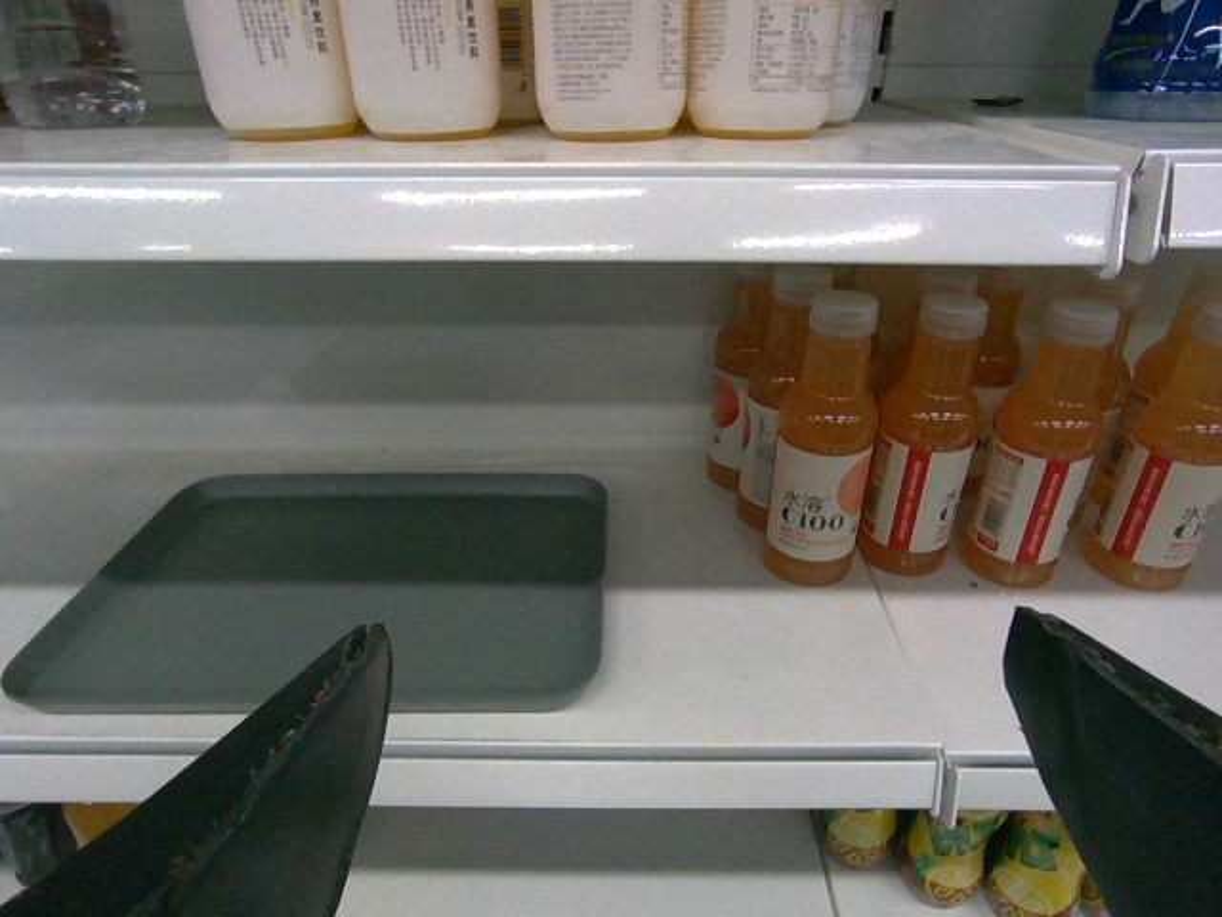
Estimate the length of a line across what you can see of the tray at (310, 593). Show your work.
True size: about 35.0 cm
Edge pixels: (79, 593), (600, 593)
Size in pixels = 600 - 79 = 521 px
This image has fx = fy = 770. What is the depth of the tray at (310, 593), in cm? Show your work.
Depth = focal length * true size / size in pixels = 770 * 35.0 / 521 = 51.7 cm
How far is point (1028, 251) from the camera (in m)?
0.28
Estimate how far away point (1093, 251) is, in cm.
27.7
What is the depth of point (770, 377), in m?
0.55
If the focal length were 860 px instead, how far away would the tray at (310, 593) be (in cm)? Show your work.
Depth = focal length * true size / size in pixels = 860 * 35.0 / 521 = 57.8 cm
